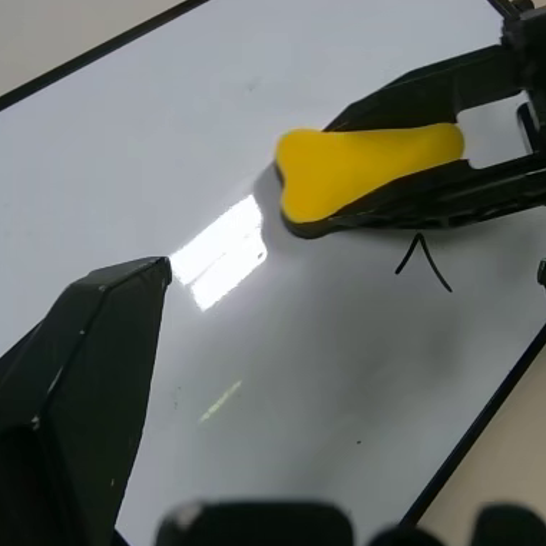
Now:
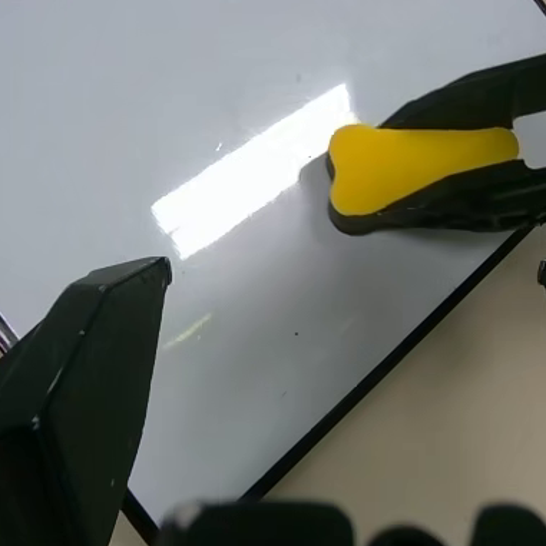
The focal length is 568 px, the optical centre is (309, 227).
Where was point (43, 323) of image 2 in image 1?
on the gripper
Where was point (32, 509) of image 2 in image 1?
on the gripper
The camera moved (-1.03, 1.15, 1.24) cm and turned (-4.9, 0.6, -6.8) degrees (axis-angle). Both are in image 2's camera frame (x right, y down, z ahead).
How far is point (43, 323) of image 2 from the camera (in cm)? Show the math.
Same point in image 1: it moves with the camera, so can't triangulate
Depth by eye ≈ 7.0 cm
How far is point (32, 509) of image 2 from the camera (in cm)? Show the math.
Same point in image 1: it moves with the camera, so can't triangulate
Depth by eye ≈ 6.1 cm
